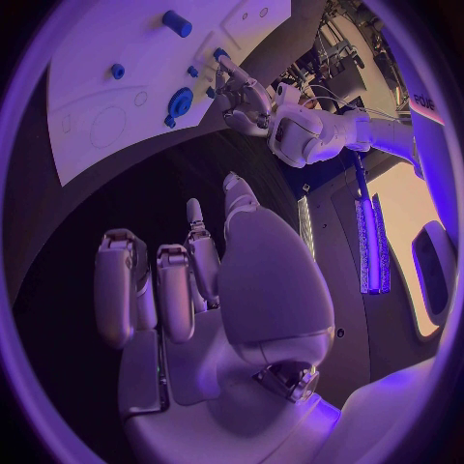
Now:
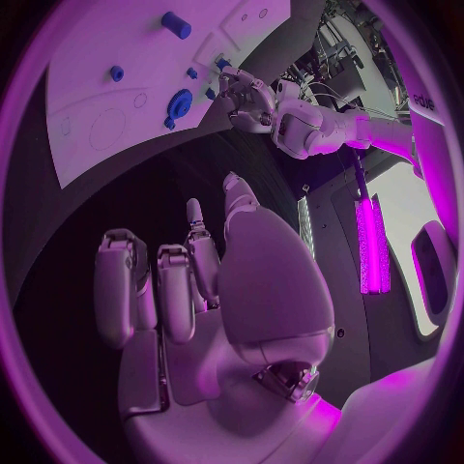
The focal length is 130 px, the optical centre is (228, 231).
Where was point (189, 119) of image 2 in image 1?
[190, 117]
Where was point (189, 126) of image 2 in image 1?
[190, 124]
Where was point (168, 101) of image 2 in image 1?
[169, 100]
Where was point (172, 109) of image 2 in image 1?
[173, 107]
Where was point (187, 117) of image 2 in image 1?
[187, 115]
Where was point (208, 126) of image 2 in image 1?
[208, 125]
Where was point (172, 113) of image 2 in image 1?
[173, 111]
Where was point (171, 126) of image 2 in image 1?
[172, 124]
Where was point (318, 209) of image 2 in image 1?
[318, 208]
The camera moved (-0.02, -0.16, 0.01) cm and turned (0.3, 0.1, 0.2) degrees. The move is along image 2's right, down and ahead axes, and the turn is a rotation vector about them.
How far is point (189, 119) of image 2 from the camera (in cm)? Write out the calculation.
Same point in image 1: (190, 117)
Lens distortion: too large to triangulate
Depth ≈ 31.2 cm
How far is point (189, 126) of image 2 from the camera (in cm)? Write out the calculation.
Same point in image 1: (190, 124)
Lens distortion: too large to triangulate
Depth ≈ 34.7 cm
